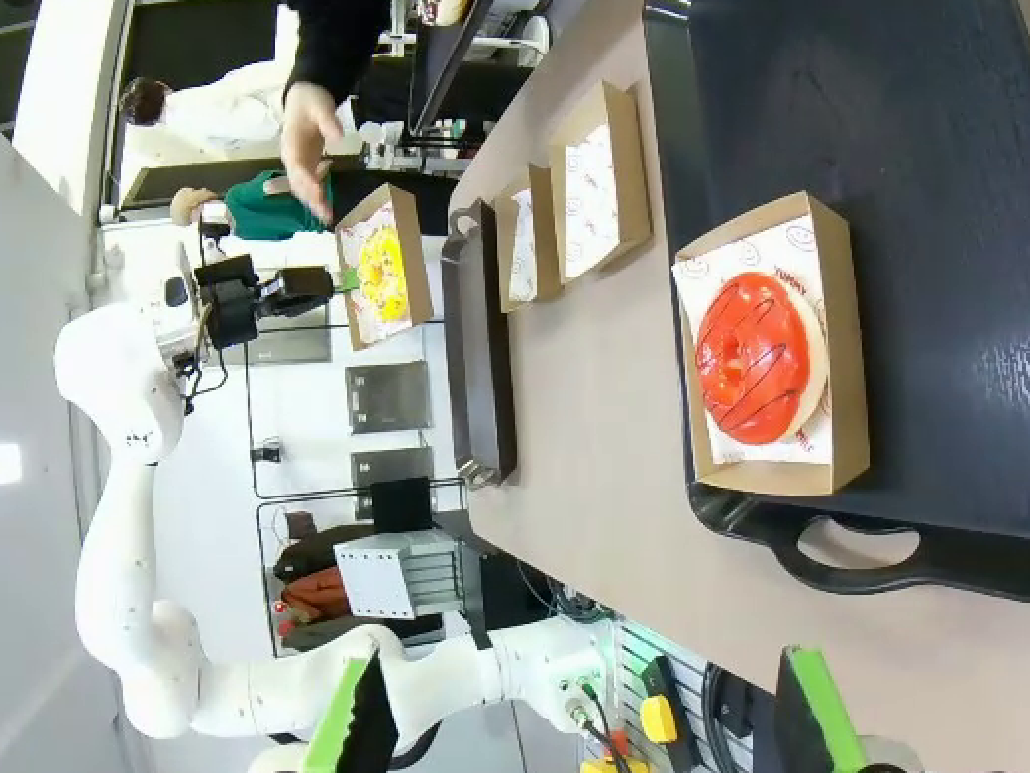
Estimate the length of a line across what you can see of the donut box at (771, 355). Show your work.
True size ≈ 15.0 cm
Edges: (757, 209), (786, 493)
Size in pixels = sqrt((786 - 757)^2 + (493 - 209)^2) = 285 px
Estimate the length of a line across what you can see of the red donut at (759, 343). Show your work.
True size ≈ 9.2 cm
Edges: (760, 272), (760, 442)
Size in pixels = 442 - 272 = 170 px
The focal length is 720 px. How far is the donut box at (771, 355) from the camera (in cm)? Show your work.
Distance from the camera = focal length * true size / size in pixels = 720 * 15.0 / 285 = 37.9 cm
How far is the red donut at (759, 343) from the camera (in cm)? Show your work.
Distance from the camera = focal length * true size / size in pixels = 720 * 9.2 / 170 = 39.0 cm
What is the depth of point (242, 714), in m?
0.883
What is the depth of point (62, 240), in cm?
316.0
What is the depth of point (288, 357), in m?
4.089
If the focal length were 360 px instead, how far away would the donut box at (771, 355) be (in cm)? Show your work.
Distance from the camera = focal length * true size / size in pixels = 360 * 15.0 / 285 = 18.9 cm
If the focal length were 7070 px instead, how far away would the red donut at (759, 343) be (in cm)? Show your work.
Distance from the camera = focal length * true size / size in pixels = 7070 * 9.2 / 170 = 382.6 cm
